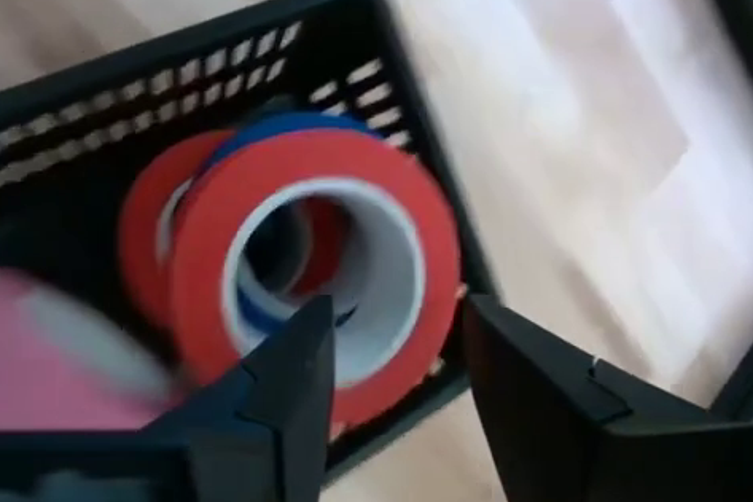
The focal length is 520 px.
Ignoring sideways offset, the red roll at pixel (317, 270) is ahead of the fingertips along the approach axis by 1.5 in.
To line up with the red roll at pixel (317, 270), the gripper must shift left.
